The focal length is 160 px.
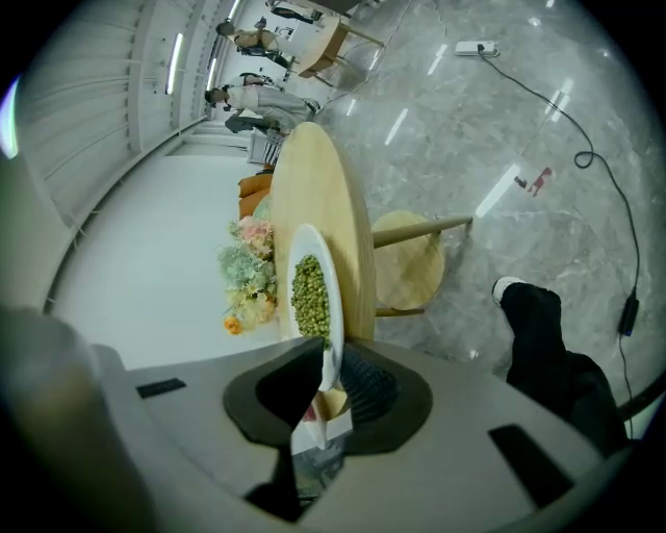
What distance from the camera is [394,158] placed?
2.661 feet

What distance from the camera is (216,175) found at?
5.644ft

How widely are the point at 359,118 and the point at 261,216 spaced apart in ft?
3.703

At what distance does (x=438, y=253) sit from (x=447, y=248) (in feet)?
0.923

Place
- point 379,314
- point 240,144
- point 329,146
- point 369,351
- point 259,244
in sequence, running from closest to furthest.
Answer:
point 369,351
point 329,146
point 259,244
point 379,314
point 240,144

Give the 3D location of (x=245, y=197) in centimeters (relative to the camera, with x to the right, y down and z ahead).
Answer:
(-92.5, -70.0, 148.1)

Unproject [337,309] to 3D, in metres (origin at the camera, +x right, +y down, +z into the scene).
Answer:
(0.004, 0.032, 0.104)

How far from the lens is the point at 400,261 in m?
0.553

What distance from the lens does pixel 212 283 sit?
95.2 centimetres

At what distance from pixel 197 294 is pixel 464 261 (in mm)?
1521

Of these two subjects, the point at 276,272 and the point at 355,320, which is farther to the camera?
the point at 276,272

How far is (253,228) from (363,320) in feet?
1.217

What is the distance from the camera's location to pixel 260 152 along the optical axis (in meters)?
2.156

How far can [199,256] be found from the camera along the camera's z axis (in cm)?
101.7

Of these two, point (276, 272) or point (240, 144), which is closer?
point (276, 272)

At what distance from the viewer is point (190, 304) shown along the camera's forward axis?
80.3cm

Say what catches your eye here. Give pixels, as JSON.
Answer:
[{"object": "bean plate", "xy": [309, 297]}]

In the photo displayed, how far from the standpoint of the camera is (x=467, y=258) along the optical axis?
0.543m
